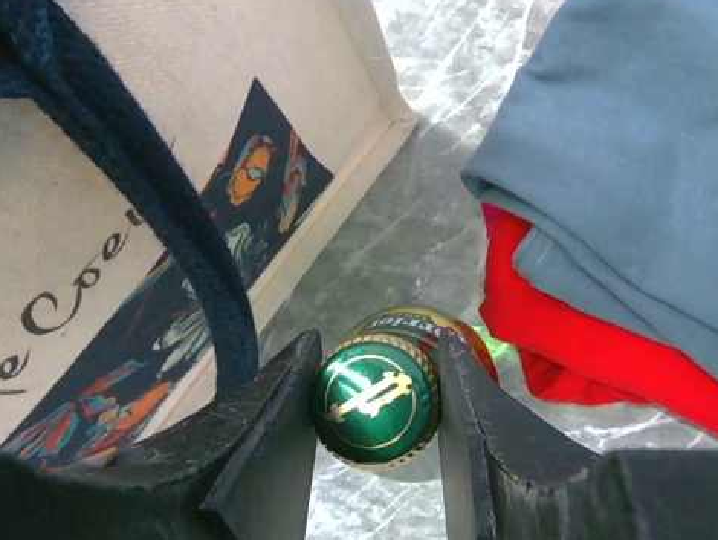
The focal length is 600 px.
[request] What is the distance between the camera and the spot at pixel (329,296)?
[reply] about 32.0 centimeters
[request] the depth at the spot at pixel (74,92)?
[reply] about 8.6 centimeters
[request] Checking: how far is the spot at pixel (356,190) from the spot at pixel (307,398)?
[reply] about 21.6 centimeters
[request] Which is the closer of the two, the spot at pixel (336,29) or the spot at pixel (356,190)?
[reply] the spot at pixel (336,29)
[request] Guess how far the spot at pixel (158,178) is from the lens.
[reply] about 10.9 centimeters
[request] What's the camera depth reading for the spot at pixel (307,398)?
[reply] about 11.5 centimeters
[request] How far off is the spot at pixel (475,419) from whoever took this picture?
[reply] about 9.5 centimeters
